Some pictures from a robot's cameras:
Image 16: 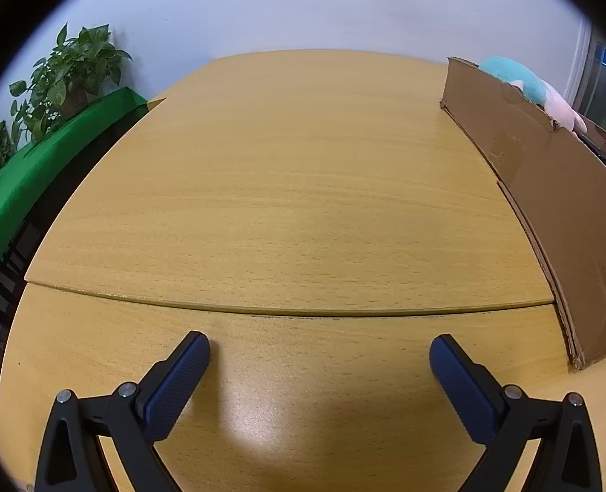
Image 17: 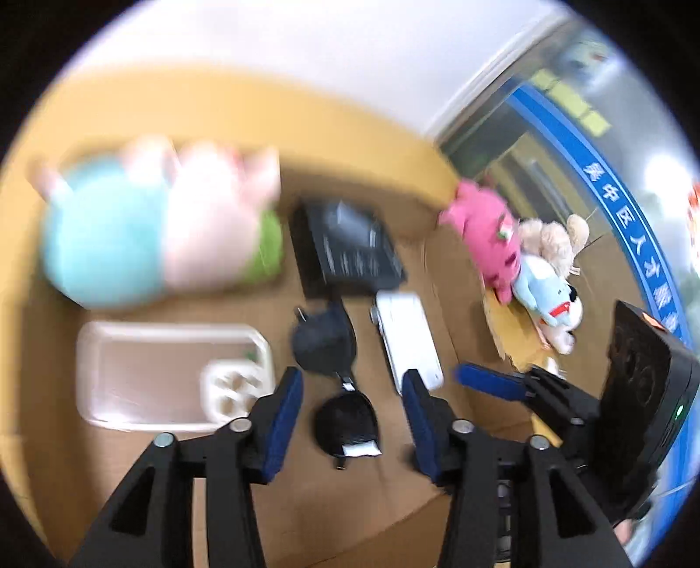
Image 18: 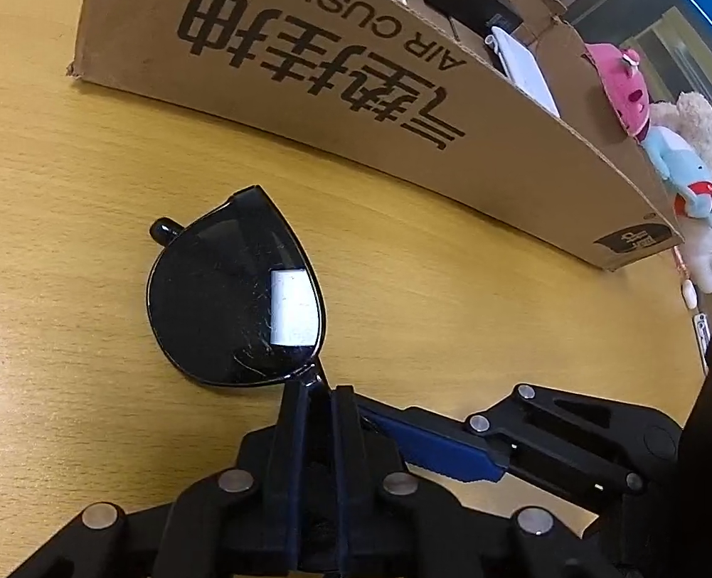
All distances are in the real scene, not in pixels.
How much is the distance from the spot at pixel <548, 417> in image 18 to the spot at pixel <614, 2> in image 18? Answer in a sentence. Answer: That's roughly 46 inches.
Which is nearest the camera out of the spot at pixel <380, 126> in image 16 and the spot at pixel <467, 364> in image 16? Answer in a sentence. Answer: I'd say the spot at pixel <467, 364> in image 16.
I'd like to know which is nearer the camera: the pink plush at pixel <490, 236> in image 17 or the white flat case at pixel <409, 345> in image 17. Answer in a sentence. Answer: It's the white flat case.
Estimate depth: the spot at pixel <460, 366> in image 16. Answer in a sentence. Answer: I'd say 3 inches.
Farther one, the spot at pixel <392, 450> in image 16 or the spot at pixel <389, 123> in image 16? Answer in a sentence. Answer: My answer is the spot at pixel <389, 123> in image 16.
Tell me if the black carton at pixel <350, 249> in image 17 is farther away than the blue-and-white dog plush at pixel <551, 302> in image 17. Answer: nope
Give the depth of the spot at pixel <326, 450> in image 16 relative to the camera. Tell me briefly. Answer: Maybe 3 inches.
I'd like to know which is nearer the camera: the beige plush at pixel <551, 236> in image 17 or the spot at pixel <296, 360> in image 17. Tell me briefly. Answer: Going with the spot at pixel <296, 360> in image 17.
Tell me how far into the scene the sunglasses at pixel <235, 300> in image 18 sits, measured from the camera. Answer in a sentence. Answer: The camera is 5 inches from the sunglasses at pixel <235, 300> in image 18.
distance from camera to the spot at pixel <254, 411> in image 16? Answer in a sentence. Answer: That's 4 inches.
